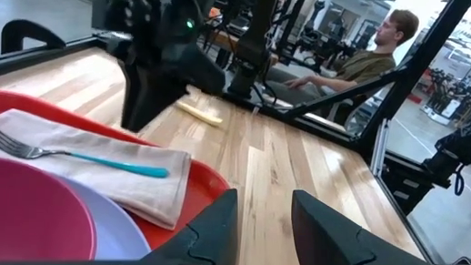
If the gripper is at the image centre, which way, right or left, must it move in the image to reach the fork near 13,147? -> Left.
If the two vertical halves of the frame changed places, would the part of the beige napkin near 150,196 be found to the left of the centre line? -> No.
